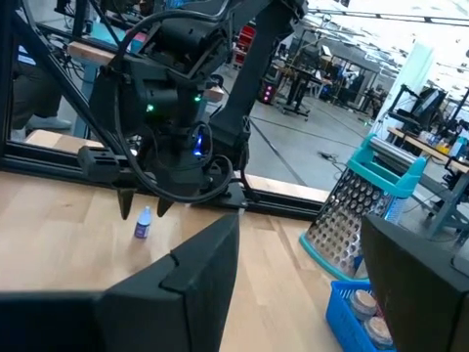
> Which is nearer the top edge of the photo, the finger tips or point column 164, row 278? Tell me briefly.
The finger tips are closer to the top edge than point column 164, row 278.
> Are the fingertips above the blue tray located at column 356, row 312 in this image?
Yes.
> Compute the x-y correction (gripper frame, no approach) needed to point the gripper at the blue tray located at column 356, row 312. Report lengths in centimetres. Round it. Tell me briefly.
It's 10cm right and 26cm down.
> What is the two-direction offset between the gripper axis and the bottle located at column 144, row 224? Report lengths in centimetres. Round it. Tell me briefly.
Move the gripper 20cm left and 17cm down.
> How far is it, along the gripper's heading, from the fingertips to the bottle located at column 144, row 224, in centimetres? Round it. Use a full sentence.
Along the gripper's pointing direction, the bottle located at column 144, row 224 lies ahead of the fingertips by 31cm.
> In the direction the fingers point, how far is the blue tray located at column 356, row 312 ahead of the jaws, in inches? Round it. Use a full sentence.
Along where the gripper points, the separation between its tips and the blue tray located at column 356, row 312 is 9in.
